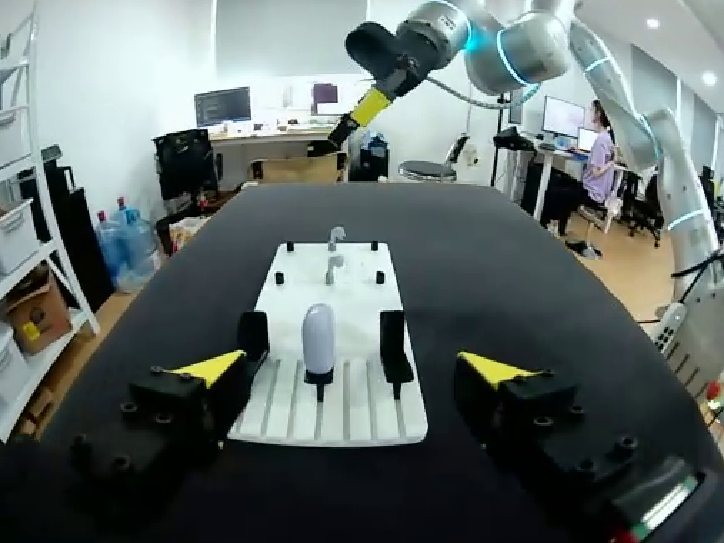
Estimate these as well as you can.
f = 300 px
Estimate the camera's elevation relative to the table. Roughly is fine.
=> About 21cm.
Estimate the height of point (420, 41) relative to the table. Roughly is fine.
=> About 30cm.
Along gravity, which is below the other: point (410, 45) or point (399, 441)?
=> Point (399, 441).
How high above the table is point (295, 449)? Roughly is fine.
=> About 0cm.
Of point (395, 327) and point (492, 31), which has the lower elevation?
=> Point (395, 327).
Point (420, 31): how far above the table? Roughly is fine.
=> About 32cm.
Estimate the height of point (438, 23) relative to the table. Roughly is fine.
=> About 34cm.
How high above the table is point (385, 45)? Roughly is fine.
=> About 29cm.
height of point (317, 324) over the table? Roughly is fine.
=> About 6cm.
